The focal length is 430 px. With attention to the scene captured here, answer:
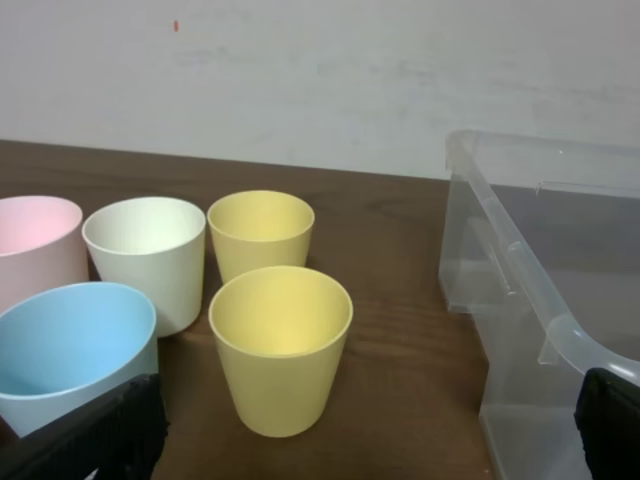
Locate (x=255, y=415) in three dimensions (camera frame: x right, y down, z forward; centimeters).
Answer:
(-3.6, 10.1, 25.2)

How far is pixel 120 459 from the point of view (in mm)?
85

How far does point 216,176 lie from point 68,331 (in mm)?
341

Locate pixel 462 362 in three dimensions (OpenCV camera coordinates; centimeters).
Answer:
(10.9, 9.3, 32.1)

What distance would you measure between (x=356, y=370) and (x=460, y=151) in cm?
18.1

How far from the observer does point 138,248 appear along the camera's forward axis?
0.341 metres

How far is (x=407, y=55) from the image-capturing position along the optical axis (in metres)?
0.520

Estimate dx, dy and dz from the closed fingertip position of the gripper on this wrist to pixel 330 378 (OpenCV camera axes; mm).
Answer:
(-2, 46, 156)

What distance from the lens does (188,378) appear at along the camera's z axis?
30.0 centimetres

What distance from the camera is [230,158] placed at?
61.1 centimetres

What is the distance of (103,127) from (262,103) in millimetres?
216

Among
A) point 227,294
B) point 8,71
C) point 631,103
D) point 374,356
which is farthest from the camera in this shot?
point 8,71

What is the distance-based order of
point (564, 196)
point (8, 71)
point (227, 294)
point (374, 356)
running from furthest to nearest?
point (8, 71) → point (564, 196) → point (374, 356) → point (227, 294)

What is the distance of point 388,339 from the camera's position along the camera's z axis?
1.111ft

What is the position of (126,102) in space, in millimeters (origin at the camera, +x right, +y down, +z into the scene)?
(-247, -177, 582)

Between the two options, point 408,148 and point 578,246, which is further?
point 408,148

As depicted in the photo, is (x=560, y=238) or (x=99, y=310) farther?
(x=560, y=238)

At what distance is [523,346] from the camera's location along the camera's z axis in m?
0.210

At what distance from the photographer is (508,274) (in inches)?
8.81

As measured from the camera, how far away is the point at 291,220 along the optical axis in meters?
0.345

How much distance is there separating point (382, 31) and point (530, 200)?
0.272m

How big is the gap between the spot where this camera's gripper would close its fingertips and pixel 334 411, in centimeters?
20.2

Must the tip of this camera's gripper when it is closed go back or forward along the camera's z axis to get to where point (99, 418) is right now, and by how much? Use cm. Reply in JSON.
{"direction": "back", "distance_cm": 1.7}

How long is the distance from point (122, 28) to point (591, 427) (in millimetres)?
610

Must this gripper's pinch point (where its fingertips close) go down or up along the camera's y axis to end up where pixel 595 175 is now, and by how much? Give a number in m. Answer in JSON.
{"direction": "up", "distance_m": 0.094}

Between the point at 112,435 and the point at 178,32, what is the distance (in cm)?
54.8
